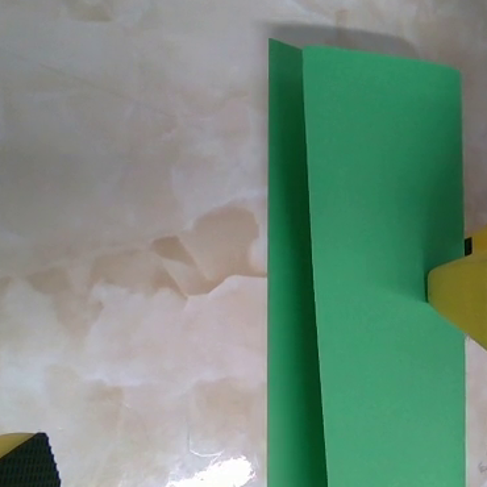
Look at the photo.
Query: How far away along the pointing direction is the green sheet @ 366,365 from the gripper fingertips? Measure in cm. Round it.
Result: 9 centimetres.
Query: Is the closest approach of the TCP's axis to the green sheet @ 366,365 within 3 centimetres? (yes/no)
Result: No.
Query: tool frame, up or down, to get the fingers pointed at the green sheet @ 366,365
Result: Down.
